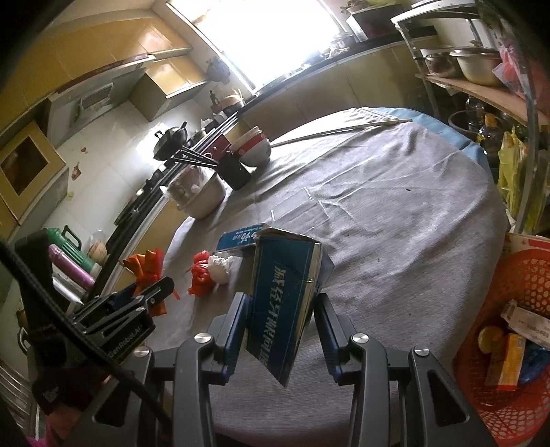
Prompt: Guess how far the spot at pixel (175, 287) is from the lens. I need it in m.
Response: 0.46 meters

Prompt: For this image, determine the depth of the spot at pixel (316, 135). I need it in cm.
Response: 55 centimeters

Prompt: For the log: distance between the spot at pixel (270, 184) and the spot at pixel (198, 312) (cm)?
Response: 33 centimeters

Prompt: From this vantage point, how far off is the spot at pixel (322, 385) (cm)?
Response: 16 centimeters

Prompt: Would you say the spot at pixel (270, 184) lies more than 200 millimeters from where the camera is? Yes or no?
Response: Yes

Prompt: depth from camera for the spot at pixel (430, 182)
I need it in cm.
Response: 22 centimeters

